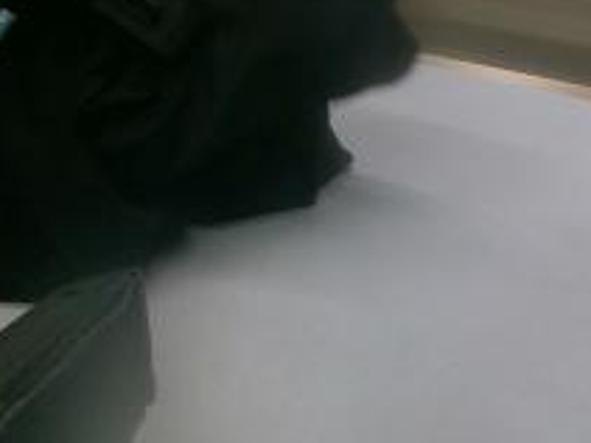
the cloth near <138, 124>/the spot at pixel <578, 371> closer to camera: the spot at pixel <578, 371>
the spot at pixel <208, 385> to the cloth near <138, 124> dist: 11 centimetres
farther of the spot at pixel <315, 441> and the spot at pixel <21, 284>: the spot at pixel <21, 284>
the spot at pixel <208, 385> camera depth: 21 centimetres
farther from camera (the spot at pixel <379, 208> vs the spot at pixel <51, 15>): the spot at pixel <379, 208>
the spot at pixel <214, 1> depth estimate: 25 centimetres
